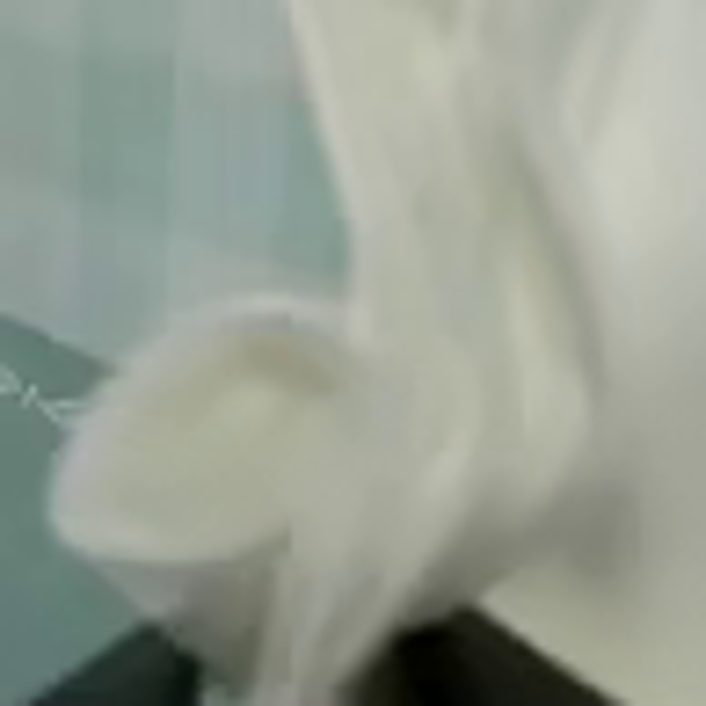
Of the two, the spot at <54, 258> and the spot at <229, 272>, the farther is the spot at <54, 258>.
